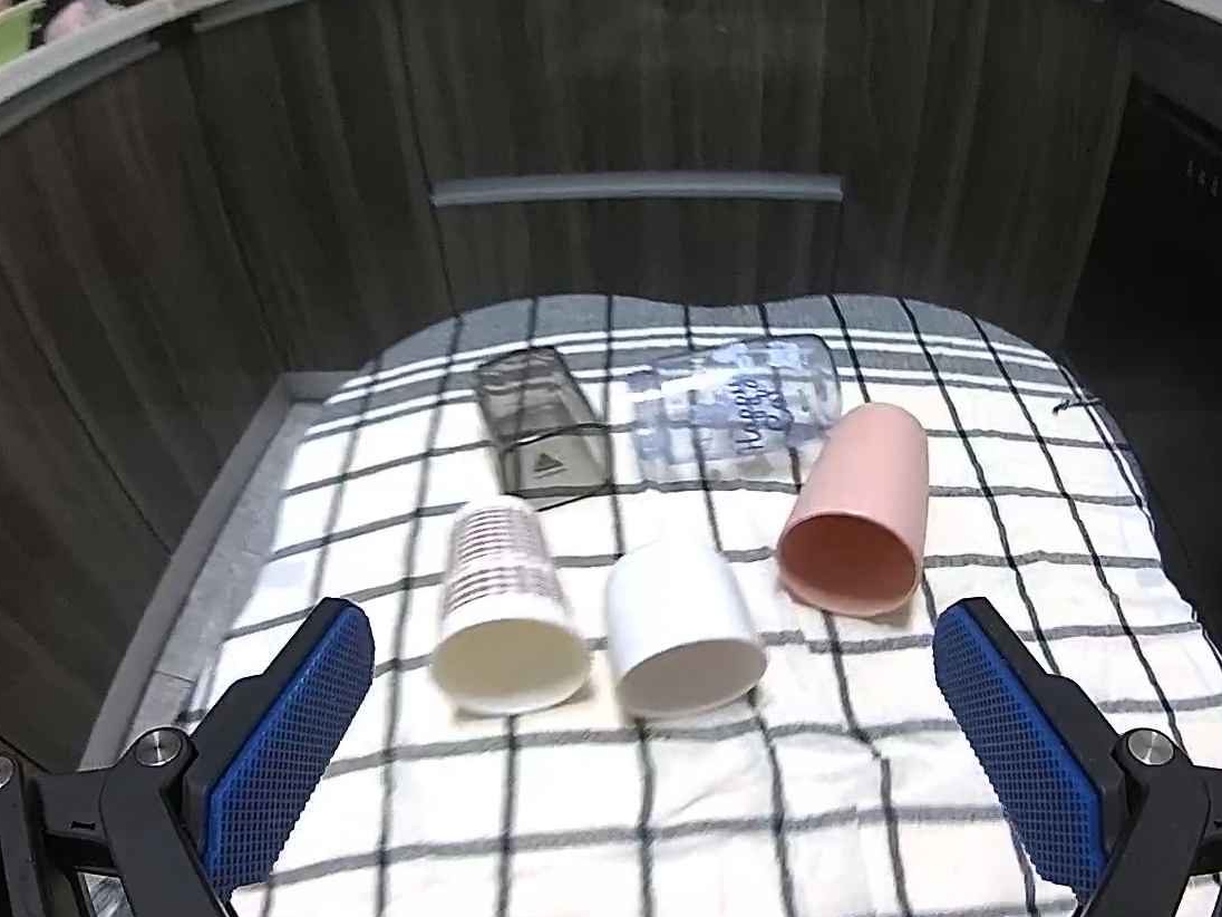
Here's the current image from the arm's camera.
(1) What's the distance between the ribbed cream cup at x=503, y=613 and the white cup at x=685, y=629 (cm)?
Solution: 7.5 centimeters
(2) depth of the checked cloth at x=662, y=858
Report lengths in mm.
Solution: 246 millimeters
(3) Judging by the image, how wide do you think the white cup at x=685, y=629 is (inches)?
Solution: 2.5 inches
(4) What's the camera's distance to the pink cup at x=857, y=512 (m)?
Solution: 0.302 meters
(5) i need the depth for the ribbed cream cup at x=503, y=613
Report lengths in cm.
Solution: 26.9 centimeters
